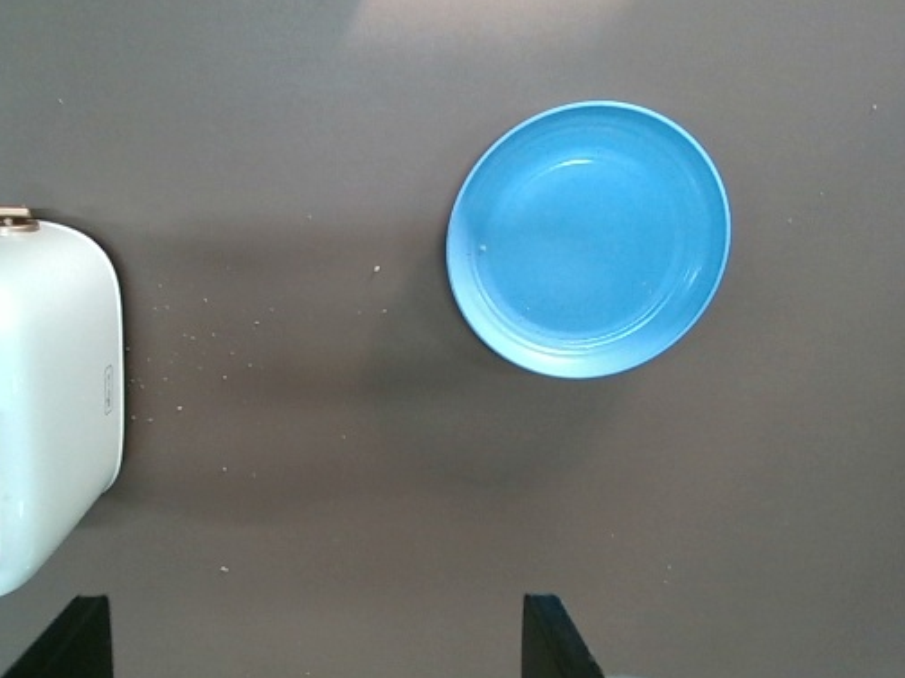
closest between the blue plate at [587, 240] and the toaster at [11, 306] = The toaster
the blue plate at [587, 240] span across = 0.20 m
